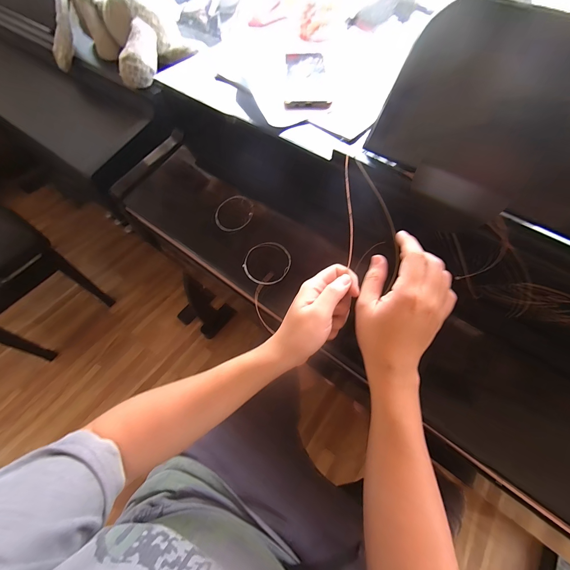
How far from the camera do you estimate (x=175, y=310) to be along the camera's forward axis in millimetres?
1253

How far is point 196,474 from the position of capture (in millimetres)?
427

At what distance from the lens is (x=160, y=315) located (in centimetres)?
125.0

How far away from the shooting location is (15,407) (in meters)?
1.008

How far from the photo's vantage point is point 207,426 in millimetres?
313

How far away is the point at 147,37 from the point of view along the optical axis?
21.53 inches

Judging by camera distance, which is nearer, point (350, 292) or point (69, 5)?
point (350, 292)

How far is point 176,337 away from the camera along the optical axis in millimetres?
1184

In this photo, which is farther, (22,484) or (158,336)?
(158,336)

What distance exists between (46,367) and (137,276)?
50.8 cm

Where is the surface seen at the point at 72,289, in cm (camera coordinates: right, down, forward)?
(-98.4, 2.2, 127.6)

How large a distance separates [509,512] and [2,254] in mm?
1752

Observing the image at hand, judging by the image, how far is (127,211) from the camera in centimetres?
53.9

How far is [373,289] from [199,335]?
1031 millimetres

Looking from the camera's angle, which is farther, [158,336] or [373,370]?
[158,336]

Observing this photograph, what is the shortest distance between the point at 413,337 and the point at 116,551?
298 millimetres

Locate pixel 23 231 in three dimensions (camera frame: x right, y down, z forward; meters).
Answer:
(-0.777, -0.159, 0.819)

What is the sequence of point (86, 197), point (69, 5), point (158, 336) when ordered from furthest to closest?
point (86, 197), point (158, 336), point (69, 5)

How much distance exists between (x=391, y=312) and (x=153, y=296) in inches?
49.76

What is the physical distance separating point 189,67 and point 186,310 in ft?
2.982

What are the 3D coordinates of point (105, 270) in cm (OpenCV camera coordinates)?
(-91.2, -7.5, 140.3)

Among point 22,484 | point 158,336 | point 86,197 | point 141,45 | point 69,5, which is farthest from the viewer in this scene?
point 86,197

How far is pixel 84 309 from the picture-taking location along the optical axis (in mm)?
1236
